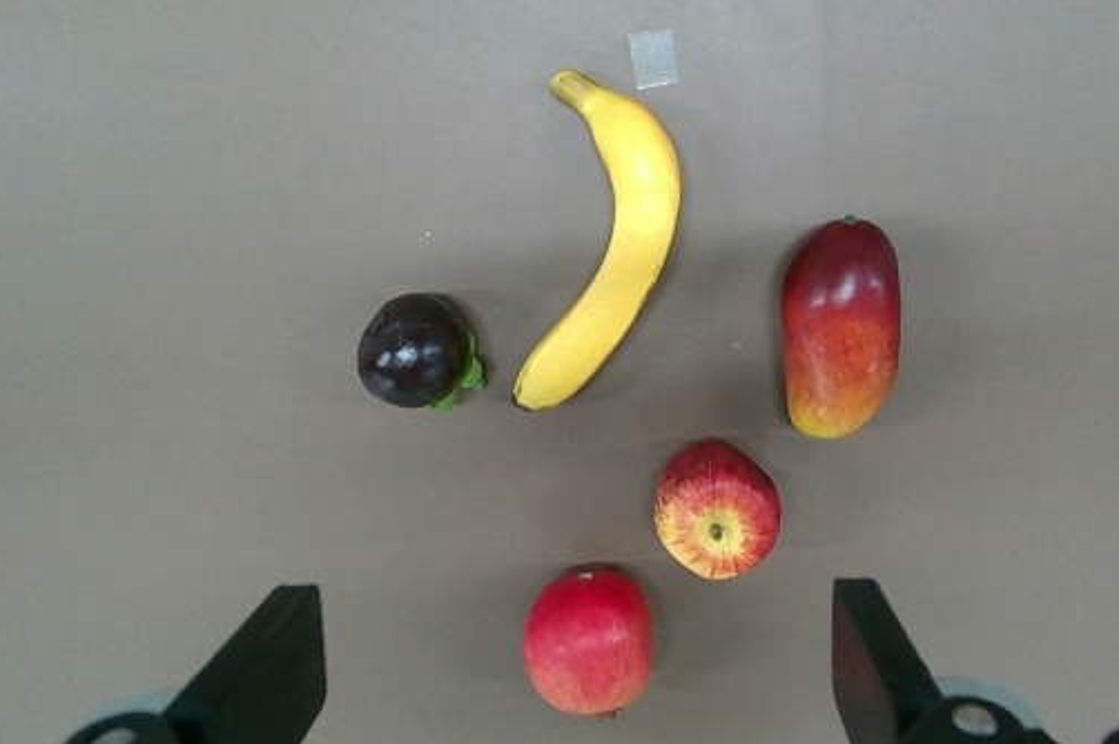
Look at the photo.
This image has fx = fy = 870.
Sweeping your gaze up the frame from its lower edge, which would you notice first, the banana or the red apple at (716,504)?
The red apple

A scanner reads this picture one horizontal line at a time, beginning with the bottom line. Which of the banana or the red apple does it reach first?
The red apple

